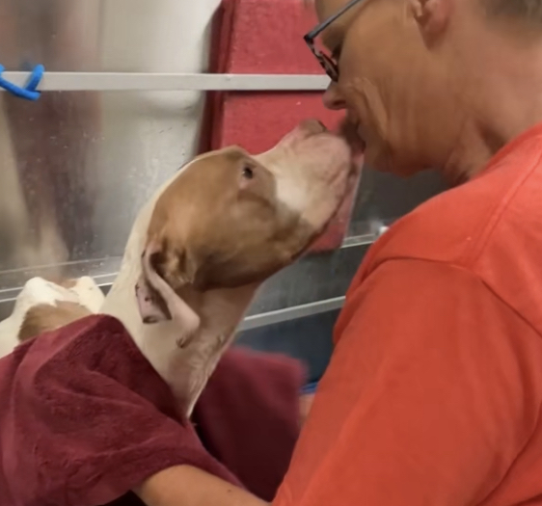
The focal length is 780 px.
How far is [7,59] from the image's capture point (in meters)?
1.17

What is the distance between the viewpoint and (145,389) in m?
0.88

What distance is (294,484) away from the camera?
1.95 ft

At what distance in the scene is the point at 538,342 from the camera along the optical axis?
531 millimetres

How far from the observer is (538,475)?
1.92 ft

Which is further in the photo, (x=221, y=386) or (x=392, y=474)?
(x=221, y=386)

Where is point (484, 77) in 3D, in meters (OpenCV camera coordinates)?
(0.19, -0.16, 0.69)

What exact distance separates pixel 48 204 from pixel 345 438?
0.91 meters

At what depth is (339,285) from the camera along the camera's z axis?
1738 mm

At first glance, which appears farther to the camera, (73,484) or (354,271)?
(354,271)

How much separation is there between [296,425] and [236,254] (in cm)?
25

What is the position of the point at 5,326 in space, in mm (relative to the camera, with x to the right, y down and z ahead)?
(-434, 120, 1268)

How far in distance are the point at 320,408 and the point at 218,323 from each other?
17.1 inches

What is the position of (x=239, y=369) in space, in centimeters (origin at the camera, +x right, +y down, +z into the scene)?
(-4, 16, 107)

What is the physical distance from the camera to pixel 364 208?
179cm

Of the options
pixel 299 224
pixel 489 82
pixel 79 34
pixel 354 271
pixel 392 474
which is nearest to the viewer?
pixel 392 474

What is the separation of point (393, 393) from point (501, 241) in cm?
13

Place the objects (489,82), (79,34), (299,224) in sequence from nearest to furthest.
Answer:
(489,82) → (299,224) → (79,34)

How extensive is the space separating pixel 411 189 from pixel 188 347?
3.38 feet

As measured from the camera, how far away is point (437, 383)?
0.54 metres

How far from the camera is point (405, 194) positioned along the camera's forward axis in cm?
186

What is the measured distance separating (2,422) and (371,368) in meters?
0.51
